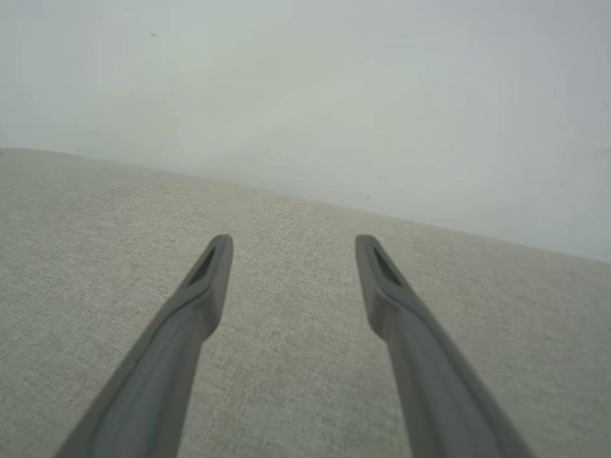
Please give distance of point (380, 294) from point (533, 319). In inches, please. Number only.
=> 6.8
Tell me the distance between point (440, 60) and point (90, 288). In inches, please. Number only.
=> 16.9
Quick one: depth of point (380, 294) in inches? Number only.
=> 3.2
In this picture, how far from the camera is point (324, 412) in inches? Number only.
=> 5.3
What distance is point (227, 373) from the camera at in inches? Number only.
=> 5.8
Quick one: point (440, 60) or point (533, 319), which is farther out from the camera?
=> point (440, 60)
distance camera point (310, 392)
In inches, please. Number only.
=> 5.6
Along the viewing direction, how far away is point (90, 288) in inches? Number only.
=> 7.4
